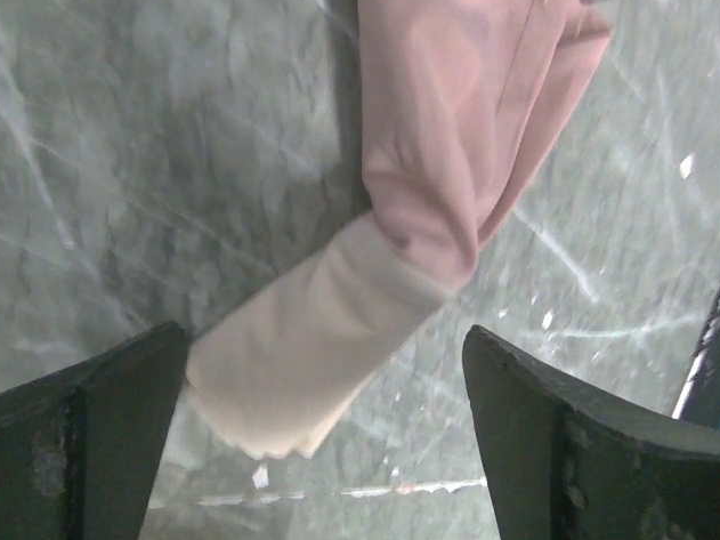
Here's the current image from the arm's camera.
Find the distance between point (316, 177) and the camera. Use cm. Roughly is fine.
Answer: 16
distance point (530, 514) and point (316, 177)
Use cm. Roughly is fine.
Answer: 11
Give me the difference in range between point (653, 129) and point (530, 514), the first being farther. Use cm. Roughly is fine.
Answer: 13
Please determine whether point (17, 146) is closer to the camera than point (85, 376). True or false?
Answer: false
